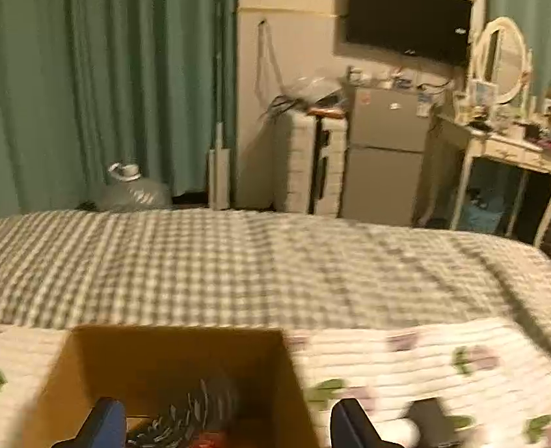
**Question:** what is distance of the point at column 102, row 109 to the camera
Answer in feet.
**Answer:** 7 feet

**Question:** Could you work out the distance between the point at column 456, row 376 and the point at column 102, row 109? Answer in feet.
**Answer:** 7 feet

**Question:** How far is the point at column 255, row 71 from the point at column 385, row 343? Answer in feet.
**Answer:** 6 feet

**Question:** Taking 3 feet as the threshold, is the point at column 385, row 343 beyond it from the camera?
**Answer:** no

**Question:** At what distance from the camera does the point at column 167, row 120 appear? Answer in feet.
**Answer:** 7 feet

**Question:** For my depth test, please say which of the point at column 255, row 71 and the point at column 79, row 393 is the farther object.
**Answer:** the point at column 255, row 71

